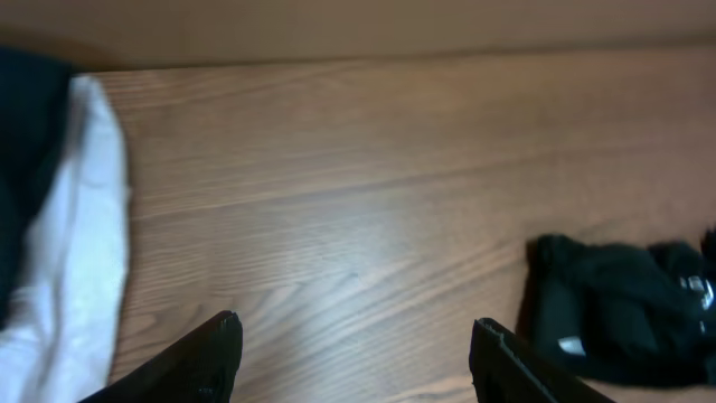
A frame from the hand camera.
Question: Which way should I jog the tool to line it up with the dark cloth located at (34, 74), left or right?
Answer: left

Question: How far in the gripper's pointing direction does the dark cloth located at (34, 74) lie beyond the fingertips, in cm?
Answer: 17.8

